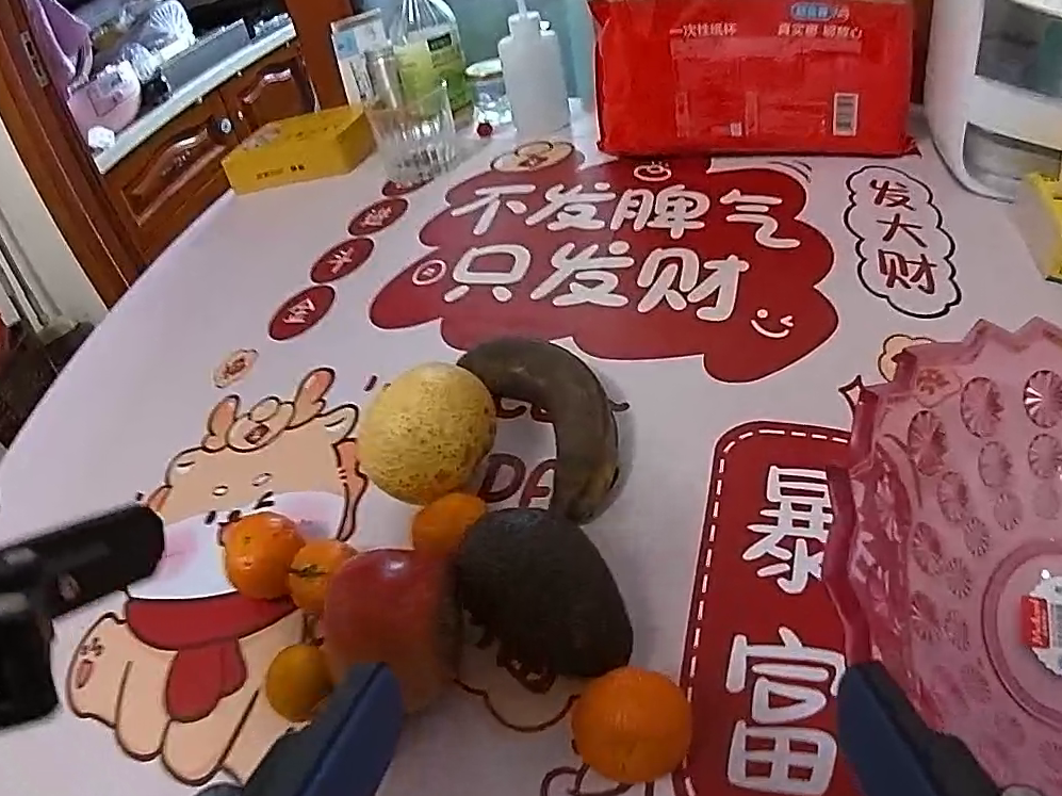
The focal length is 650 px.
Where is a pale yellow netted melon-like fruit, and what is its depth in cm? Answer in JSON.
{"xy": [428, 432], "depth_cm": 28.3}
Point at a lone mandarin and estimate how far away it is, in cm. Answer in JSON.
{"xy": [631, 725], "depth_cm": 22.2}
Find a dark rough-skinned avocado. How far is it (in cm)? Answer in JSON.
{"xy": [543, 595], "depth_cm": 24.5}
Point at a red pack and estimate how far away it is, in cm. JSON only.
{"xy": [751, 67], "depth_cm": 45.1}
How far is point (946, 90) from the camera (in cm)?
43.5
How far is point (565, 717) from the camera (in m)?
0.259
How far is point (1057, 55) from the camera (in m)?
0.345
